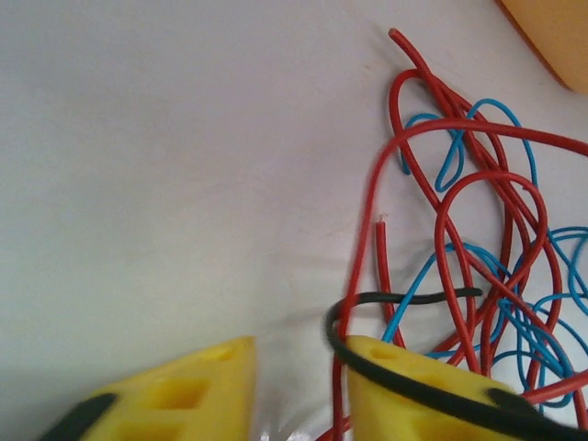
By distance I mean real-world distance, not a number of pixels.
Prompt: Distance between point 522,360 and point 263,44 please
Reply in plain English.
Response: Roughly 6.6 in in a straight line.

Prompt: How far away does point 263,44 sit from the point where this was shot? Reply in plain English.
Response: Depth: 4.1 in.

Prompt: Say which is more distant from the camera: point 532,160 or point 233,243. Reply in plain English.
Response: Point 532,160 is further.

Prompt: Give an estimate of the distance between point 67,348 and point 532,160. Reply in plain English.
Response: It's about 7.7 in.

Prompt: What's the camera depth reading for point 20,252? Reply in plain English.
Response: Its depth is about 3.0 in.

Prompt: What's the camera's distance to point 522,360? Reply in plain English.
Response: About 6.3 in.

